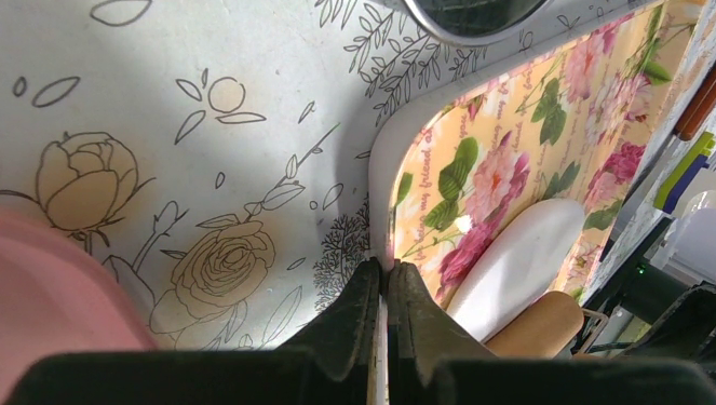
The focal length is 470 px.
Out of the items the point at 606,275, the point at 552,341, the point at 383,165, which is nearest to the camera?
the point at 383,165

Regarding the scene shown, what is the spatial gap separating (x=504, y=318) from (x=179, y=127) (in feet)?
0.680

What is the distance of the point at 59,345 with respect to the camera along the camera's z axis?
95mm

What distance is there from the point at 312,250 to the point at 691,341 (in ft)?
0.664

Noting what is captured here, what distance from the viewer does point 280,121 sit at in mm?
106

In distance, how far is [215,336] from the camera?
4.95 inches

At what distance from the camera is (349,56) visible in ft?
0.362

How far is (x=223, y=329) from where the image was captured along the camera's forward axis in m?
0.126

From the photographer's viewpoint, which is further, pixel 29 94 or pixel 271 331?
pixel 271 331

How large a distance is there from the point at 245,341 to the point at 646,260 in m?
0.550

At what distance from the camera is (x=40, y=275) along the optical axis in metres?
0.083

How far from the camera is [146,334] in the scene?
93 mm

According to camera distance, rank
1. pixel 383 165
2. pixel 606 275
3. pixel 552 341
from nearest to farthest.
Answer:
pixel 383 165
pixel 552 341
pixel 606 275

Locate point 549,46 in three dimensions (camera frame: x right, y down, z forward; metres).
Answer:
(0.067, -0.054, 0.158)

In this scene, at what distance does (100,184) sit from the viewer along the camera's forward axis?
0.087 m

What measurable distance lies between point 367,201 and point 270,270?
0.035m

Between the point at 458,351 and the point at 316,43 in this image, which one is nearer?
the point at 458,351

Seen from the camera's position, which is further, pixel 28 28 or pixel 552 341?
pixel 552 341

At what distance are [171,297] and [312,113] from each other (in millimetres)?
54

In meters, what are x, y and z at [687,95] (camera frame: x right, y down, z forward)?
(0.258, -0.084, 0.344)

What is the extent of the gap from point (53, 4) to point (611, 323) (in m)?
0.668

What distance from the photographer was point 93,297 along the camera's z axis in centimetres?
8.4

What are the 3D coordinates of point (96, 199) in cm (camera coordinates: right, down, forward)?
(-4.7, -0.1, 8.8)
